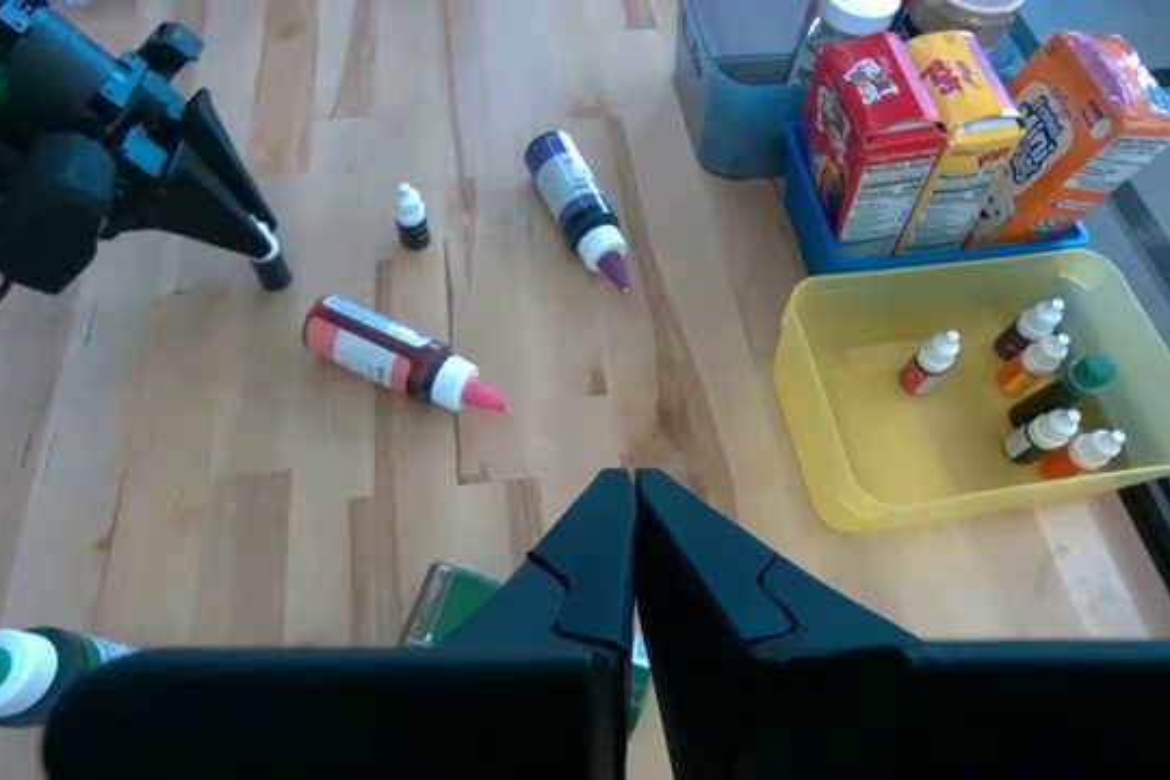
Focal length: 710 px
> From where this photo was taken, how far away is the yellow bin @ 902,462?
About 0.387 m from the camera.
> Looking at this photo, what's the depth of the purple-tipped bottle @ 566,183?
Looks like 0.432 m.
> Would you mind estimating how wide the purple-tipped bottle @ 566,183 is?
Best guess: 0.033 m.
